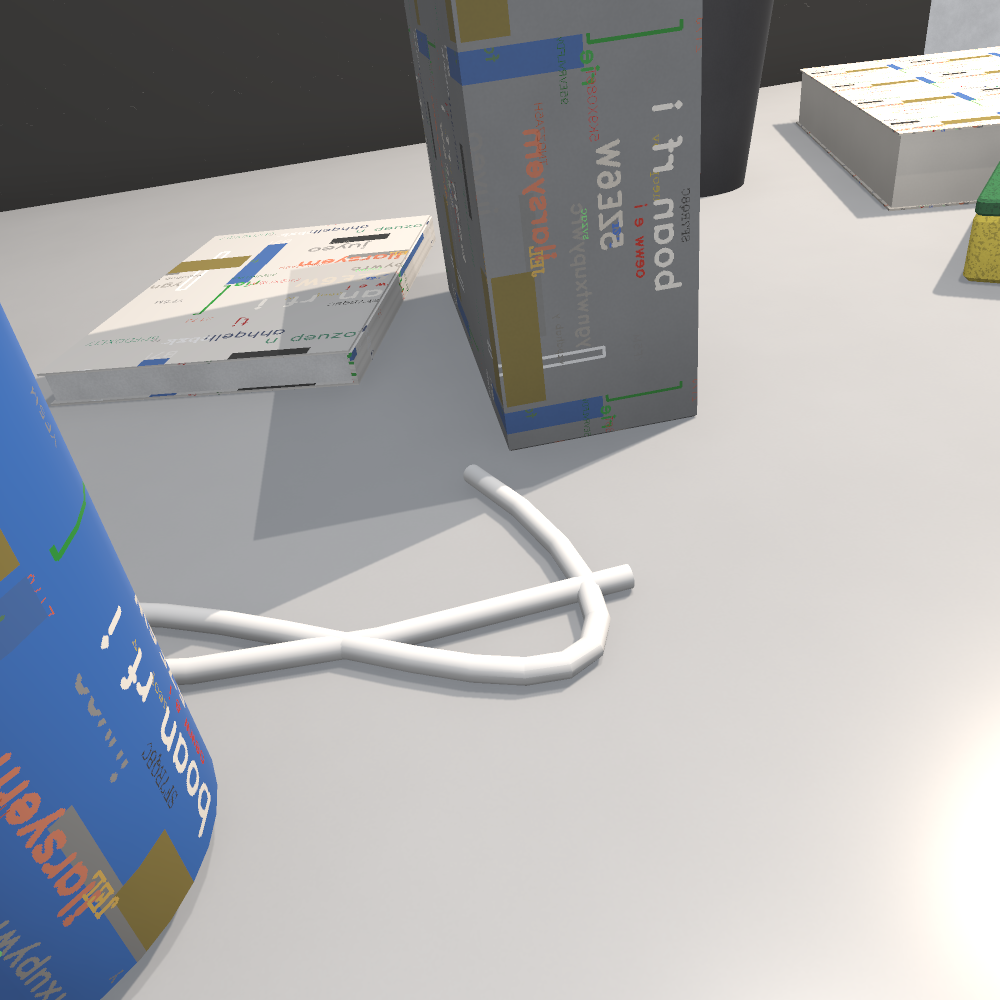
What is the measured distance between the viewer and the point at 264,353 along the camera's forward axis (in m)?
0.309

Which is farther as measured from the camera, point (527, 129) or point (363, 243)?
point (363, 243)

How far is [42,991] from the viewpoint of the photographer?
0.114 meters

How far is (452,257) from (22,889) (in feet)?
0.882

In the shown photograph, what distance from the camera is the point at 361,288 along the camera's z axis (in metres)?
0.360

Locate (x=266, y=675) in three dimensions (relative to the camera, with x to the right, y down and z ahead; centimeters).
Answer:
(-5.2, 3.9, 18.4)

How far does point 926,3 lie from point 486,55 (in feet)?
2.487

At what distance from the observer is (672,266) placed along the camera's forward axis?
23.1 centimetres

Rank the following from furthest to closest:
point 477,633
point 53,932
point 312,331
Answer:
1. point 312,331
2. point 477,633
3. point 53,932

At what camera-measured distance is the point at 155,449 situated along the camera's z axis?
28.4cm

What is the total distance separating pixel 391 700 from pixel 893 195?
14.60 inches

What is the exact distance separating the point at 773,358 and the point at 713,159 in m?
0.221

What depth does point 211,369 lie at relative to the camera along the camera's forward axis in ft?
1.030

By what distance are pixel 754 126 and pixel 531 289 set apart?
48.3cm

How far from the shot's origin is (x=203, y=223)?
56.5 centimetres

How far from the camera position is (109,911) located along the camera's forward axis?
0.119 metres

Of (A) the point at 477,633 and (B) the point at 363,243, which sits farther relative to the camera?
(B) the point at 363,243

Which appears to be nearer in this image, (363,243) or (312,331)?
(312,331)

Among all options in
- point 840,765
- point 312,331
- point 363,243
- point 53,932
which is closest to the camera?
point 53,932

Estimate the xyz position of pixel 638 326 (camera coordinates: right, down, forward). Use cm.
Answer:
(4.0, -5.0, 23.9)

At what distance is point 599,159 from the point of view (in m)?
0.213

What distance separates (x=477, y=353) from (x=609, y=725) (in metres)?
0.171

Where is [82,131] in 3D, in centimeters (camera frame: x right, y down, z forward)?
(-33.8, -29.8, 67.1)
